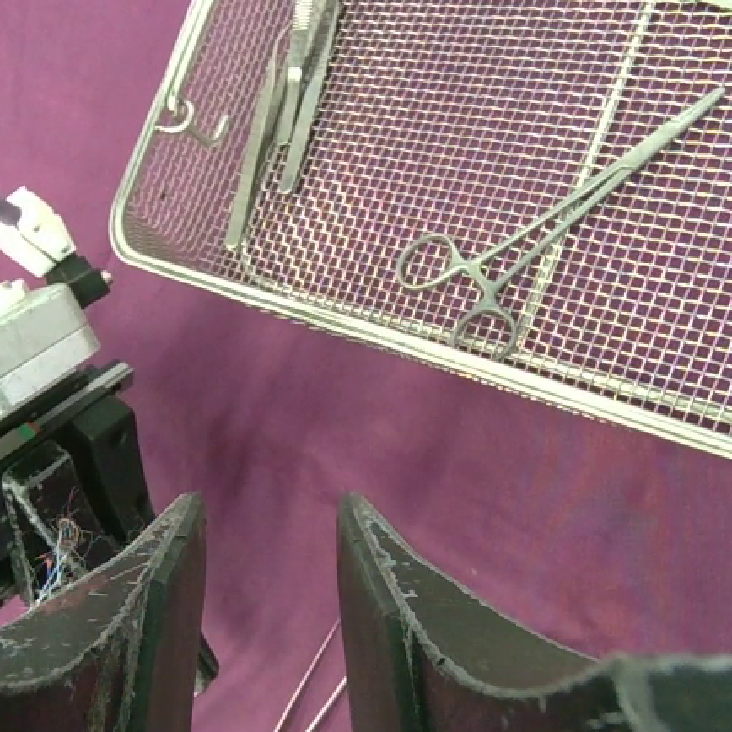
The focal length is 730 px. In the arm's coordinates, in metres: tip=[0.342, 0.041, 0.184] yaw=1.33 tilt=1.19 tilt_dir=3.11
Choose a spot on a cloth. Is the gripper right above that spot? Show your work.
Cloth: pixel (635, 543)
Going straight down, the gripper lands at: (473, 559)
Gap right in the picture ≈ 0.060 m
Gap up in the picture ≈ 0.003 m
Picture right, in the arm's axes = (cos(yaw), sin(yaw)) = (cos(1.33), sin(1.33)) = (0.238, 0.971)
Picture up, in the arm's axes = (-sin(yaw), cos(yaw)) = (-0.971, 0.238)
Move = gap right × picture right + gap up × picture up = 0.060 × (0.238, 0.971) + 0.003 × (-0.971, 0.238) = (0.011, 0.059) m
Target = tip + move = (0.342, 0.041) + (0.011, 0.059) = (0.353, 0.100) m
Distance to move = √(0.011² + 0.059²) = 0.060 m
Lined up (within 0.02 m)? 0.060 ≥ 0.02, so no
